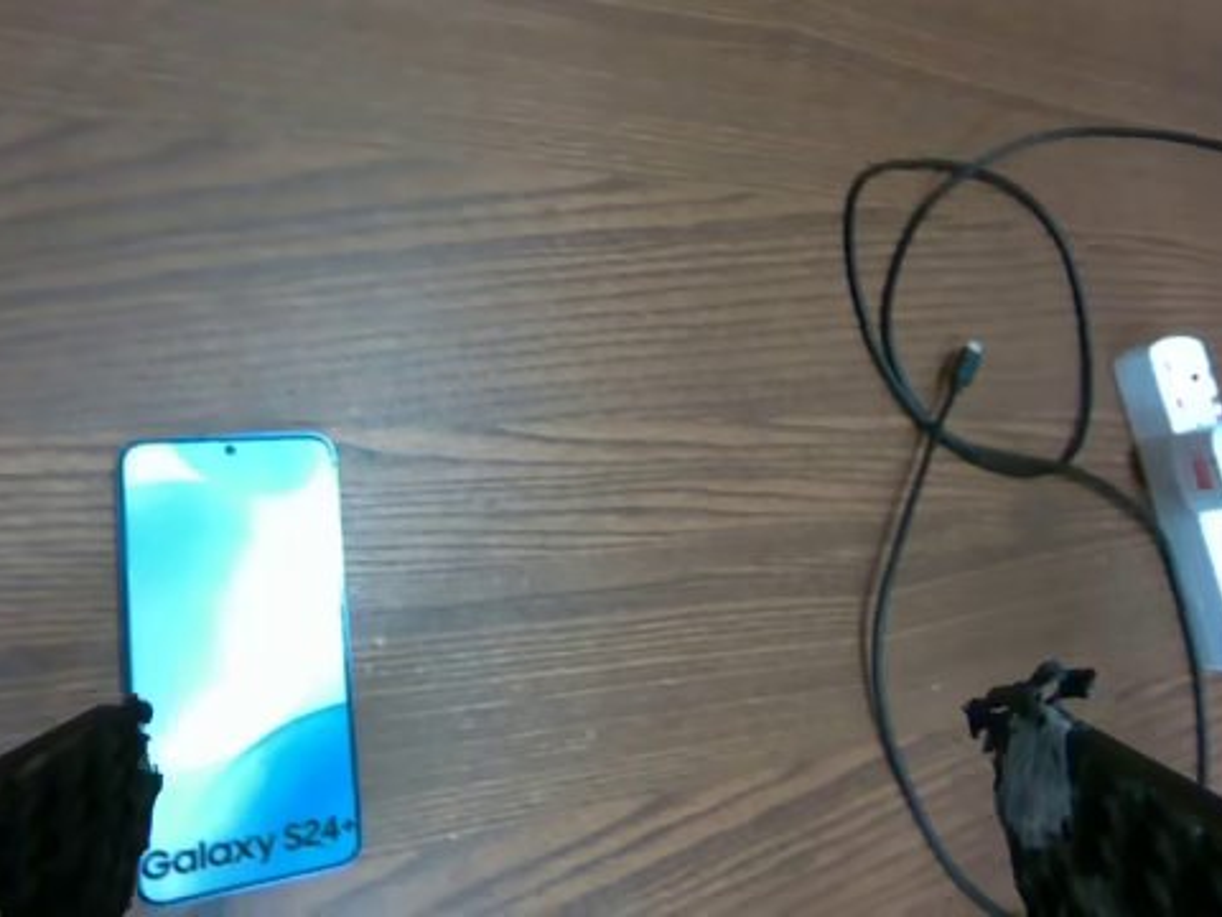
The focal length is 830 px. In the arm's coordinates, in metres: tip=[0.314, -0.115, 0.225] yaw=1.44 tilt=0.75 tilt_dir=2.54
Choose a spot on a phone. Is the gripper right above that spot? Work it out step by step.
Phone: pixel (235, 640)
Where the gripper would land: (297, 662)
Offset right in the image ≈ -0.022 m
Offset up in the image ≈ 0.007 m
Image right, in the arm's axes = (cos(yaw), sin(yaw)) = (cos(1.44), sin(1.44)) = (0.130, 0.991)
Image up, in the arm's axes = (-sin(yaw), cos(yaw)) = (-0.991, 0.130)
Move = offset right × image right + offset up × image up = -0.022 × (0.130, 0.991) + 0.007 × (-0.991, 0.130) = (-0.010, -0.021) m
New position = tip + move = (0.314, -0.115) + (-0.010, -0.021) = (0.304, -0.136) m
Length of the move = √((-0.010)² + (-0.021)²) = 0.023 m
Lined up (within 0.02 m)? 0.023 ≥ 0.02, so no
